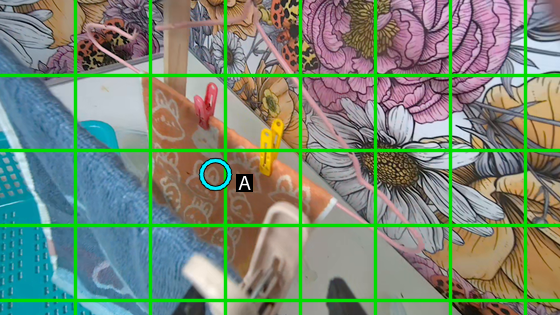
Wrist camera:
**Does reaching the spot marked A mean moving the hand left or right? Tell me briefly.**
Left, as far as I can tell.

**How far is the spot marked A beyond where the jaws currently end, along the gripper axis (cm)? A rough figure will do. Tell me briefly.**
24 cm in the pointing direction.

